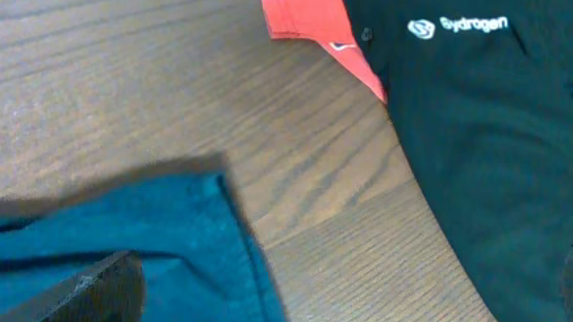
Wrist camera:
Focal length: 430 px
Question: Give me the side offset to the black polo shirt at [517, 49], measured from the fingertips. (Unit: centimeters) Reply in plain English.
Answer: Should be 13.9 cm to the right.

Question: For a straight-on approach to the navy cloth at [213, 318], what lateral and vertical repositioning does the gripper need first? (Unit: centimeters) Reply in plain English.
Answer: Jog 9.1 cm to the left and 16.2 cm down.

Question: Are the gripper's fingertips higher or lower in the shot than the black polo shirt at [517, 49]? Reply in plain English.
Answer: The gripper's fingertips are lower in the shot.

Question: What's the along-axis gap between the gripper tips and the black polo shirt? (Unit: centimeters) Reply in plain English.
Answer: Approximately 28.1 cm.

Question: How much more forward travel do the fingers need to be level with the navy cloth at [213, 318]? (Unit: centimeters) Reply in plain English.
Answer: It's 13.3 cm.

